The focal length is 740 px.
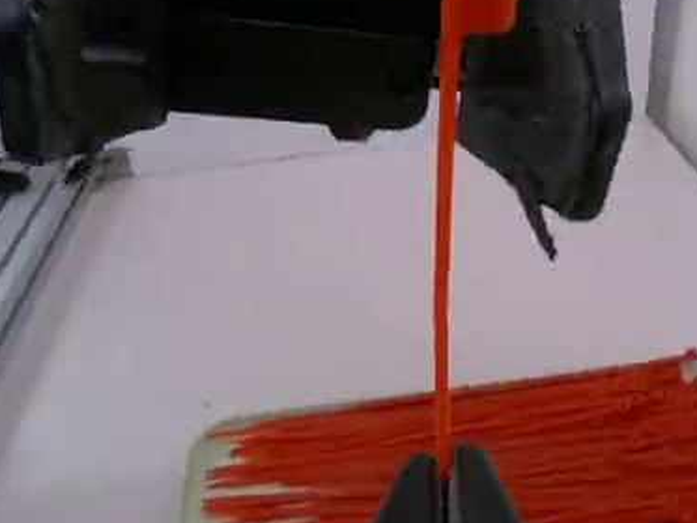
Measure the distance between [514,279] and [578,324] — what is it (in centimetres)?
7.7

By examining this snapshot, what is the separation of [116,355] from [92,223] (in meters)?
0.220

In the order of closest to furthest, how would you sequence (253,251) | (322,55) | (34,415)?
(322,55)
(34,415)
(253,251)

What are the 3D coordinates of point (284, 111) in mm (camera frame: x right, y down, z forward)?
(-13, -30, 149)

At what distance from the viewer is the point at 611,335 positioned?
0.562m

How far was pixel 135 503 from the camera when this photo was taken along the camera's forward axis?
49.7 centimetres

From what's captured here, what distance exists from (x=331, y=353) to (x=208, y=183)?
0.320 meters

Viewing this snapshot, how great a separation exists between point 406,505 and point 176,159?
31.84 inches

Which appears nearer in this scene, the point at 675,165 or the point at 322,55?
the point at 322,55

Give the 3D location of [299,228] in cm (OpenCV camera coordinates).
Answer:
(-4.6, -3.3, 73.3)

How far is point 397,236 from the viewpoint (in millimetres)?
705

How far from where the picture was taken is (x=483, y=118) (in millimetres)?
124

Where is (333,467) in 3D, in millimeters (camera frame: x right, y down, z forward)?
(-9, 135, 493)

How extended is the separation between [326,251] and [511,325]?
0.651 feet

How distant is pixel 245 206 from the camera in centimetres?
78.1

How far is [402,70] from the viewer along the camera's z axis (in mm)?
145

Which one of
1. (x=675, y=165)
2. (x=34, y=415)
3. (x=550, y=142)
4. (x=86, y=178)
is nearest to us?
(x=550, y=142)

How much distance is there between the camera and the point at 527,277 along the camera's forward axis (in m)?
0.632

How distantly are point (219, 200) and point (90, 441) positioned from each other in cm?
31.7

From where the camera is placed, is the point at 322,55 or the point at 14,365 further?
the point at 14,365

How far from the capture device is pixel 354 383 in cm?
55.6

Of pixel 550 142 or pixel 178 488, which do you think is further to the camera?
pixel 178 488

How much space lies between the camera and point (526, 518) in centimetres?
43.8
